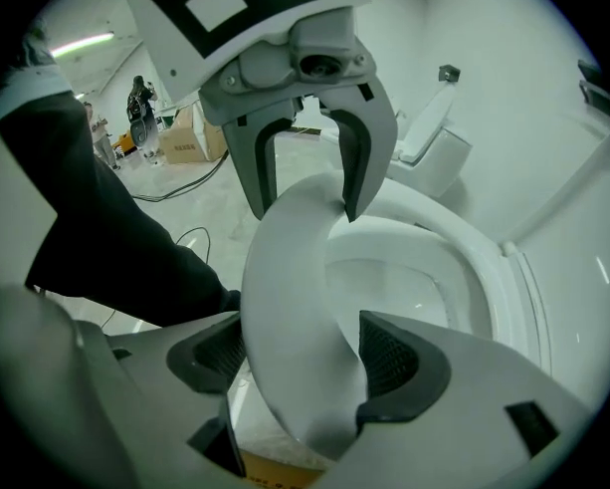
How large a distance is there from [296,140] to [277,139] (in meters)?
0.232

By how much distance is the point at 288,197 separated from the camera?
118 mm

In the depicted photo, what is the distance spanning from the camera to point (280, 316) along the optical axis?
0.250 feet

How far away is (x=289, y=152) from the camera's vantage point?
54.52 inches

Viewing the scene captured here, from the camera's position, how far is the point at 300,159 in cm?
130.0

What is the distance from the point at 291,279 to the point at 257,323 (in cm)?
3.2

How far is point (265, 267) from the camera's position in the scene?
9.3 cm

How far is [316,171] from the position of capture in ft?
3.868

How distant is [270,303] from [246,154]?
0.323 feet

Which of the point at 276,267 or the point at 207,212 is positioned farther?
the point at 207,212

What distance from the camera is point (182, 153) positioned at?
1171mm

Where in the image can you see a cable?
[181, 192]

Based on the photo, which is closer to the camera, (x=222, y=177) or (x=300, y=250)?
(x=300, y=250)

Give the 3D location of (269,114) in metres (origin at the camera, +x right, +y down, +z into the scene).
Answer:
(-0.022, -0.079, 0.073)

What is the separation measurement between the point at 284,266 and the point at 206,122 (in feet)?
5.324

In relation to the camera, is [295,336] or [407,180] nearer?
[295,336]

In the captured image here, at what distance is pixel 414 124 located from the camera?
1.959 ft

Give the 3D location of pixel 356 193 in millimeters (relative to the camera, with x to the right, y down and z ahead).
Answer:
(42, -41, 115)
